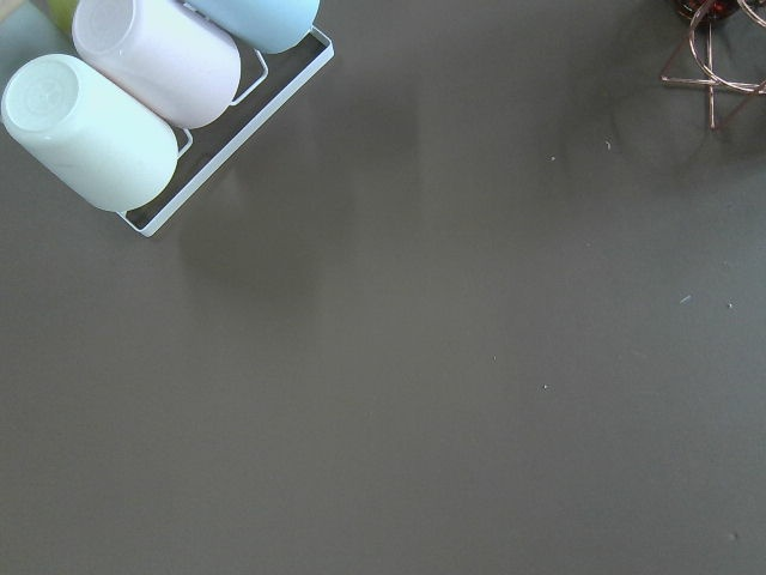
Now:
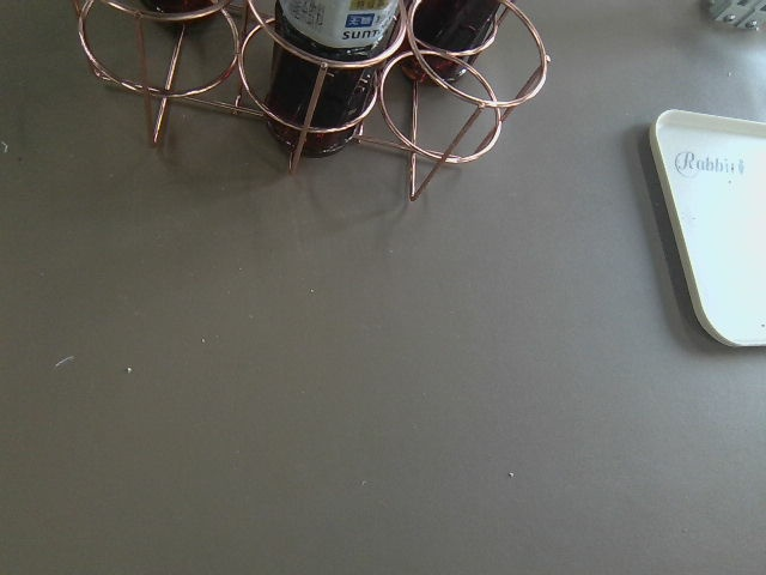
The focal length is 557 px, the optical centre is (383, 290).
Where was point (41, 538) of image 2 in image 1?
[697, 420]
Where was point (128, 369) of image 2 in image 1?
[729, 304]
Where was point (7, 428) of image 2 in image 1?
[659, 346]
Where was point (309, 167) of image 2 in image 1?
out of view
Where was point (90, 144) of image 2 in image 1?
[664, 135]
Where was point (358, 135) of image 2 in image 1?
out of view
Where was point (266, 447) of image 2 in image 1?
out of view
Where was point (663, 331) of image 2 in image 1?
out of view
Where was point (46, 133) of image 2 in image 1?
[632, 131]
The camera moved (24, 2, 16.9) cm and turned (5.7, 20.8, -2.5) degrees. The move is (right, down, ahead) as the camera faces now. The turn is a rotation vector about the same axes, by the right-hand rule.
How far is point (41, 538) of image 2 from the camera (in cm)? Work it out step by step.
In image 1: (697, 420)
Lens distortion: small
Corrected for the turn = (697, 420) rotated by (-5.7, -20.8, 2.5) degrees = (466, 469)
Disparity in x = 466 − 41 = 425 px
Pixels from centre = 466 − 383 = 83 px
Depth = (focal length × move right − pixels from centre × move ahead) ÷ disparity = (557 × 24 − 83 × 16.9) ÷ 425 = (13368 − 1402.7) ÷ 425 = 11965.3 ÷ 425 = 28.2 cm
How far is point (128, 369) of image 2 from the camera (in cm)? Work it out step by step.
In image 1: (729, 304)
Lens distortion: small
Corrected for the turn = (729, 304) rotated by (-5.7, -20.8, 2.5) degrees = (491, 364)
Disparity in x = 491 − 128 = 363 px
Pixels from centre = 491 − 383 = 108 px
Depth = (focal length × move right − pixels from centre × move ahead) ÷ disparity = (557 × 24 − 108 × 16.9) ÷ 363 = (13368 − 1825.2) ÷ 363 = 11542.8 ÷ 363 = 31.8 cm
